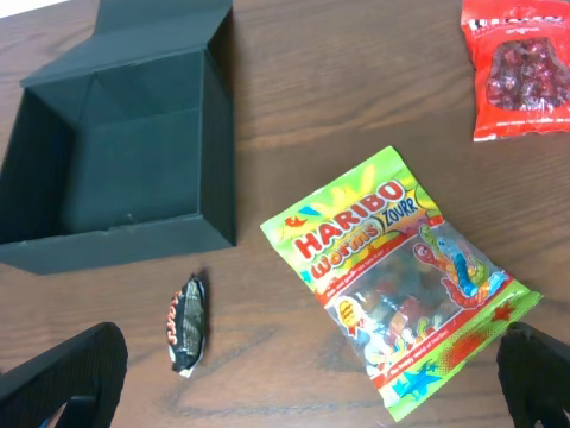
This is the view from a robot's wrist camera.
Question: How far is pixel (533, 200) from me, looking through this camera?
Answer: 32.7 cm

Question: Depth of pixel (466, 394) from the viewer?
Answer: 28.1 cm

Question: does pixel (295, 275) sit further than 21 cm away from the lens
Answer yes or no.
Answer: Yes

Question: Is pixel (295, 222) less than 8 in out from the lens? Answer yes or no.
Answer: No

